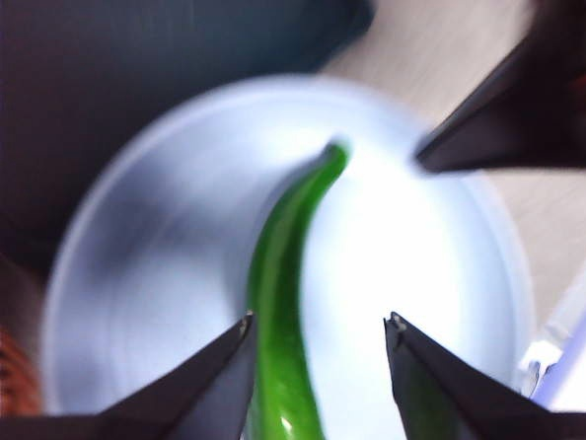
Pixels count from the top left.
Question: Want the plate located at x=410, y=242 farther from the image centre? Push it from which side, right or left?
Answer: Left

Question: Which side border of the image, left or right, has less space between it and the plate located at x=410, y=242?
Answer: Right

